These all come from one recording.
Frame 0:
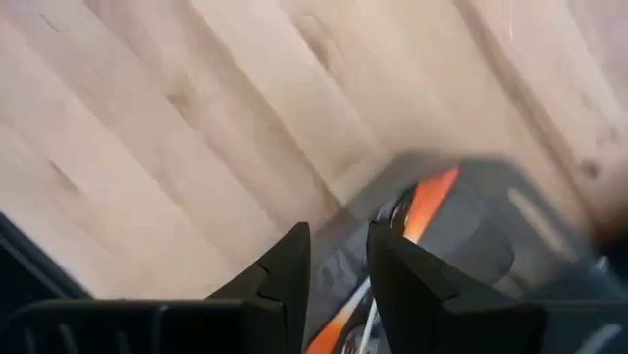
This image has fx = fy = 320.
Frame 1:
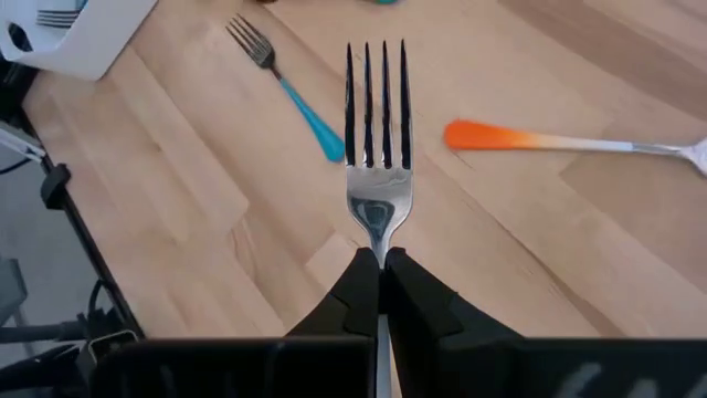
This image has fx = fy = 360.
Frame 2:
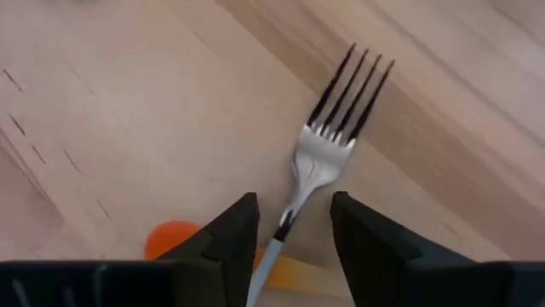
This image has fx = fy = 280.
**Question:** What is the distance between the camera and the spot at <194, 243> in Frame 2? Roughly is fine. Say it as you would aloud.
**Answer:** Six centimetres.

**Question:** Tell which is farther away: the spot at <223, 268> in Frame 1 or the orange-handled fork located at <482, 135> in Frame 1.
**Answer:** The spot at <223, 268> in Frame 1.

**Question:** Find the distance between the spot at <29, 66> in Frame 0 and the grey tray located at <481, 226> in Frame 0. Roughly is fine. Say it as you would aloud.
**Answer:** Thirty-two centimetres.

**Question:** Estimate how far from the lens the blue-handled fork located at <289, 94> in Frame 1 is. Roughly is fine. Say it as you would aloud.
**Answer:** Thirty-two centimetres.

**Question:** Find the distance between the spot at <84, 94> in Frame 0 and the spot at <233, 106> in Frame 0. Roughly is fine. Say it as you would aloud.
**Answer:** Ten centimetres.

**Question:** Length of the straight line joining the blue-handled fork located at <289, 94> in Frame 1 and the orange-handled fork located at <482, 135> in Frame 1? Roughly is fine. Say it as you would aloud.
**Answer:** Seventeen centimetres.

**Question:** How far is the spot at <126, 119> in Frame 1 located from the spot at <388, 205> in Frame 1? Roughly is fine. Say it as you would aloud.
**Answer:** Forty-two centimetres.

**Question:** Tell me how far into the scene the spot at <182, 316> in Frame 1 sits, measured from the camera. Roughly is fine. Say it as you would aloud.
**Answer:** Thirty-six centimetres.

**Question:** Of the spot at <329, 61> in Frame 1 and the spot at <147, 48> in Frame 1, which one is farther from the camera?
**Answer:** The spot at <147, 48> in Frame 1.

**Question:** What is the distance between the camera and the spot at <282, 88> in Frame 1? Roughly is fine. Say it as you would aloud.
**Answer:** Thirty-two centimetres.

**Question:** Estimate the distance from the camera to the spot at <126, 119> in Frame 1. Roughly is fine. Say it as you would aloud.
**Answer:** Forty-one centimetres.

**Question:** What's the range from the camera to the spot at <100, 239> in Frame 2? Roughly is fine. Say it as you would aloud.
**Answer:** Eleven centimetres.

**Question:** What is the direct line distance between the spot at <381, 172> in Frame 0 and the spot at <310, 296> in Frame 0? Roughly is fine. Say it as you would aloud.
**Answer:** Eleven centimetres.

